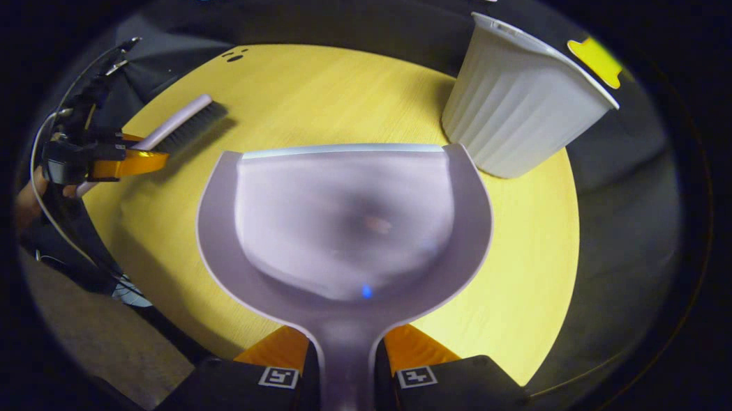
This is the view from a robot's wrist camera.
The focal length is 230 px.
Less than 40 centimeters between the lens and point (251, 148)? yes
Report the point-to-point distance between point (218, 198) and point (288, 243). around 7.1 centimeters
Need depth of point (333, 373) from the camera. around 7.6 centimeters
Need depth of point (218, 198) from the camera. around 14.9 centimeters
For this image, determine the depth of point (288, 243). around 16.0 centimeters
